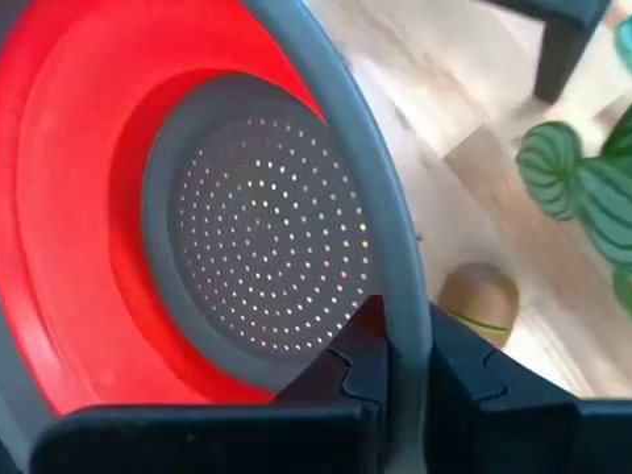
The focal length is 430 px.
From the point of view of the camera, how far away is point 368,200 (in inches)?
2.98

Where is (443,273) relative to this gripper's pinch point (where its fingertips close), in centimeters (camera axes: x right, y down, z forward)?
(7.2, 0.8, 19.9)

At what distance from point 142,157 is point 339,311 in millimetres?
113

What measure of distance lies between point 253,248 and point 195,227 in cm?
3.3

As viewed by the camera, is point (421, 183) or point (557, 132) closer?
point (557, 132)

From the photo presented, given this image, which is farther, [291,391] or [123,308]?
[123,308]

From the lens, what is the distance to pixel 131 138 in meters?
0.19

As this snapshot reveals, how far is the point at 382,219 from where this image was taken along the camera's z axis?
0.07 metres

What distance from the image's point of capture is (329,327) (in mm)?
156

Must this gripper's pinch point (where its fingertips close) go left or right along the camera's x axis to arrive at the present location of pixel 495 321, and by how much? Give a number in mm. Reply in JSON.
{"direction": "right", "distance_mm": 89}

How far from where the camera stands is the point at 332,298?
155 millimetres

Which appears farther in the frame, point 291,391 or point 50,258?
point 50,258

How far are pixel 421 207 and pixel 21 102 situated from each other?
238 millimetres

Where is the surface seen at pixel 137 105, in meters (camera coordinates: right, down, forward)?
(-0.071, -0.053, 0.180)

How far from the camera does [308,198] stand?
0.15m

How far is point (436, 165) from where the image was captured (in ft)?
1.01

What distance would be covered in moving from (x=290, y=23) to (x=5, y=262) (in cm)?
17.8

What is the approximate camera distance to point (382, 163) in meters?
0.07

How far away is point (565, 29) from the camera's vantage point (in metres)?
0.16

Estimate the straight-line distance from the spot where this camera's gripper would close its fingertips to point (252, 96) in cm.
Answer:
9.8

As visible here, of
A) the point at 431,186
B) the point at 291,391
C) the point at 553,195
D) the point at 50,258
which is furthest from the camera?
the point at 431,186

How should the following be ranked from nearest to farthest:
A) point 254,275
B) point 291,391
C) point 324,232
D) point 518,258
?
point 291,391 → point 324,232 → point 254,275 → point 518,258

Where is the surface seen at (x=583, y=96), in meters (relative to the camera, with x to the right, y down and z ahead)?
(0.176, -0.093, 0.262)

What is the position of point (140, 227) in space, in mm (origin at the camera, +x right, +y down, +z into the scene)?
(-82, -5, 209)

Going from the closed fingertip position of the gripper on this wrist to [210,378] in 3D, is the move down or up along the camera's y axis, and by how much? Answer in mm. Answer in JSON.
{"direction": "down", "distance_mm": 45}

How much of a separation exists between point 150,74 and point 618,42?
0.20m

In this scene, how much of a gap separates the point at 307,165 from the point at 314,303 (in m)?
0.05
